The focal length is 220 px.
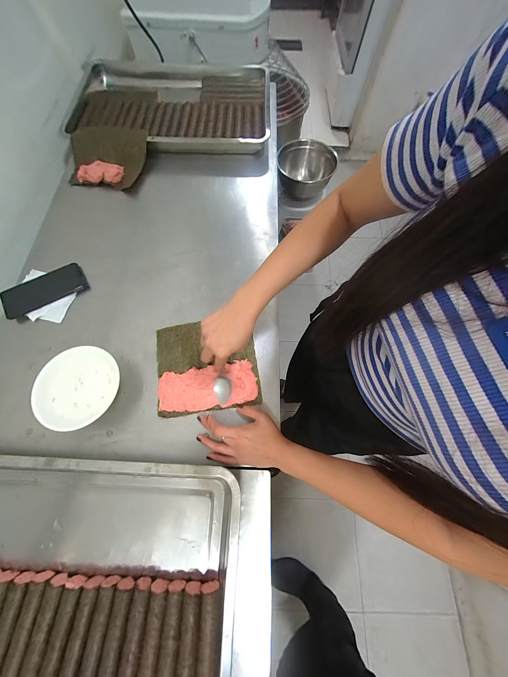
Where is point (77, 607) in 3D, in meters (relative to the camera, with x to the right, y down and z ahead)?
(-0.248, 0.377, 0.310)

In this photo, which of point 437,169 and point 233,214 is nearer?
point 437,169

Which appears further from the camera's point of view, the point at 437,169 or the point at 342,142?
the point at 342,142

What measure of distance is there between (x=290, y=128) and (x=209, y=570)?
156.8 centimetres

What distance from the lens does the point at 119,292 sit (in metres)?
0.501

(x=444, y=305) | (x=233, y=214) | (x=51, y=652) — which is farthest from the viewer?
(x=233, y=214)

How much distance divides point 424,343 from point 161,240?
0.587 meters

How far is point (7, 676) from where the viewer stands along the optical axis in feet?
0.935

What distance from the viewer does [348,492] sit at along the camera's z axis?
0.291 meters

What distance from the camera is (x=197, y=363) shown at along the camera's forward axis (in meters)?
0.450

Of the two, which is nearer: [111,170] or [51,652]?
[51,652]

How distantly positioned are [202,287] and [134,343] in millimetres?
191

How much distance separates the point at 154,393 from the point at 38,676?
1.211ft

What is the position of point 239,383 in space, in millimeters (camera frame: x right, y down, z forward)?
(-28, 88, 429)

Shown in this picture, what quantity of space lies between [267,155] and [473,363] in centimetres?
76.3

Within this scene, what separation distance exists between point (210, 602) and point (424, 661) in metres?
1.286

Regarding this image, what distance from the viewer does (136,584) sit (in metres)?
0.328

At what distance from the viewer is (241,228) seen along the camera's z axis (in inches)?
22.44

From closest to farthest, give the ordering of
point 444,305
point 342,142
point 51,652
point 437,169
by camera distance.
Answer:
point 444,305 → point 437,169 → point 51,652 → point 342,142

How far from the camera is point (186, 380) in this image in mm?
432

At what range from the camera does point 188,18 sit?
75.2 centimetres

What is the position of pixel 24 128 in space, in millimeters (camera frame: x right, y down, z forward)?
(-575, -525, 554)

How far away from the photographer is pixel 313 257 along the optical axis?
0.333 meters
